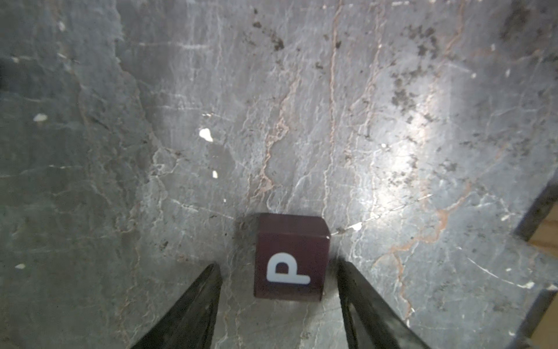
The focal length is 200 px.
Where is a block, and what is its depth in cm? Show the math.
Location: (293, 238)
Endpoints: (256, 255), (327, 260)
Apparent size = √((327 - 256)² + (260 - 255)²) = 71 px
True size ≈ 2.9 cm
Depth = focal length × true size / apparent size = 200 × 2.9 / 71 = 8.2 cm
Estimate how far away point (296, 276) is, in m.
0.079
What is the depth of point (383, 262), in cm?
9.4
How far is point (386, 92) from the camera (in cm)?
7.8
